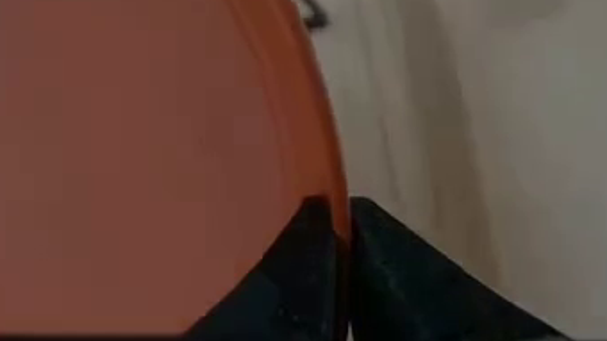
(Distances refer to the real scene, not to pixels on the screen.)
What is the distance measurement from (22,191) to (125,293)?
0.039 m

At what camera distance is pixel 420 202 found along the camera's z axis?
1.103 feet

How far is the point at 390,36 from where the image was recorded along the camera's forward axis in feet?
1.159

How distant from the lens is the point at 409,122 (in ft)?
1.126

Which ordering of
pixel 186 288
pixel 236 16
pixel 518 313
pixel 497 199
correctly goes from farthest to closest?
pixel 497 199, pixel 186 288, pixel 236 16, pixel 518 313

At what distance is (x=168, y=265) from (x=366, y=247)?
0.223 ft

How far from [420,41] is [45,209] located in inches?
10.06

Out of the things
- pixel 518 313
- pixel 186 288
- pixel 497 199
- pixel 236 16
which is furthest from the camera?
pixel 497 199

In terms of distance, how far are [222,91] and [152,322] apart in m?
0.062

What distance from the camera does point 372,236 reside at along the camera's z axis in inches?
3.48

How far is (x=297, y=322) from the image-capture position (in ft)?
0.207

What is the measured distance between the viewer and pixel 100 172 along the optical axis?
14.1 centimetres

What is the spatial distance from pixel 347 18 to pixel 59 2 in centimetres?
25.5

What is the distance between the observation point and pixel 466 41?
337mm

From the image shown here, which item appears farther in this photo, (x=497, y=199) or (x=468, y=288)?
(x=497, y=199)

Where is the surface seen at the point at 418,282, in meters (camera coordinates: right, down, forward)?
(0.014, 0.014, 0.073)

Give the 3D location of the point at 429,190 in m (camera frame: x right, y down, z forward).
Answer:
(0.072, 0.011, 0.335)

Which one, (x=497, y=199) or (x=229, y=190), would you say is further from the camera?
(x=497, y=199)

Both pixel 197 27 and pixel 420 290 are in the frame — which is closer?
pixel 420 290

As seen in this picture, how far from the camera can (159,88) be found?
0.421ft

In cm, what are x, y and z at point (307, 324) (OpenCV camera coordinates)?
(0.0, 1.6, 6.3)

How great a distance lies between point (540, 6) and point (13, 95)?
0.287 meters

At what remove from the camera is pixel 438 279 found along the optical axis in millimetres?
74
